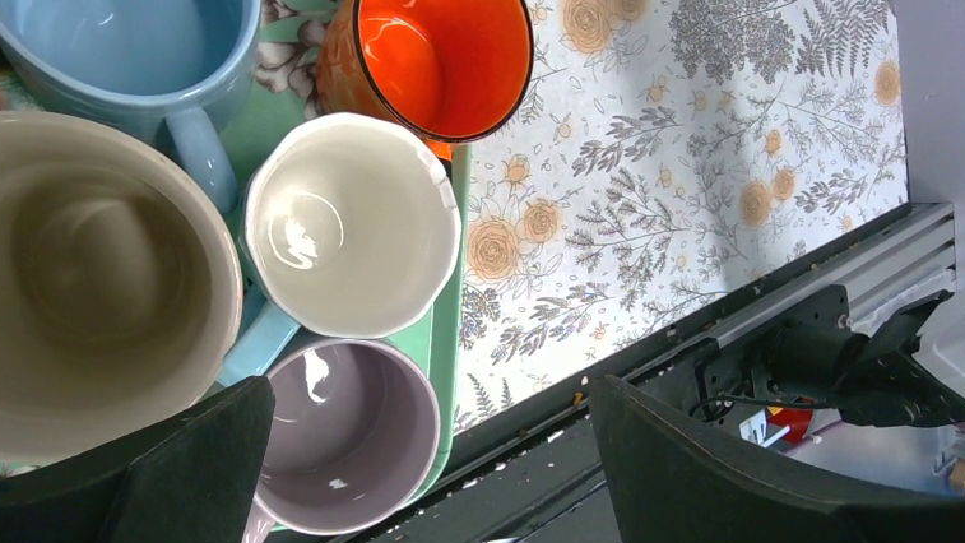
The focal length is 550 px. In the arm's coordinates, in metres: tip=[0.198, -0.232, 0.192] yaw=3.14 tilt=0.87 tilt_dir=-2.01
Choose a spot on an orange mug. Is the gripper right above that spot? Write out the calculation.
Orange mug: at (426, 60)
Going straight down, the gripper lands at: (359, 344)
Offset right in the image ≈ 0.075 m
Offset up in the image ≈ 0.145 m
Image right, in the arm's axes = (cos(yaw), sin(yaw)) = (cos(3.14), sin(3.14)) = (-1.000, 0.002)
Image up, in the arm's axes = (-sin(yaw), cos(yaw)) = (-0.002, -1.000)
Move = offset right × image right + offset up × image up = 0.075 × (-1.000, 0.002) + 0.145 × (-0.002, -1.000) = (-0.075, -0.145) m
Target = tip + move = (0.198, -0.232) + (-0.075, -0.145) = (0.123, -0.377) m
Distance to move = √((-0.075)² + (-0.145)²) = 0.163 m
Lined up (within 0.02 m)? 0.163 ≥ 0.02, so no
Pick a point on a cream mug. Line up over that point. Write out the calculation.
Cream mug: at (69, 273)
Going straight down, the gripper lands at: (359, 344)
Offset right in the image ≈ -0.107 m
Offset up in the image ≈ 0.026 m
Image right, in the arm's axes = (cos(yaw), sin(yaw)) = (cos(3.14), sin(3.14)) = (-1.000, 0.002)
Image up, in the arm's axes = (-sin(yaw), cos(yaw)) = (-0.002, -1.000)
Move = offset right × image right + offset up × image up = -0.107 × (-1.000, 0.002) + 0.026 × (-0.002, -1.000) = (0.107, -0.026) m
Target = tip + move = (0.198, -0.232) + (0.107, -0.026) = (0.305, -0.258) m
Distance to move = √(0.107² + (-0.026)²) = 0.110 m
Lined up already (within 0.02 m)? 0.110 ≥ 0.02, so no
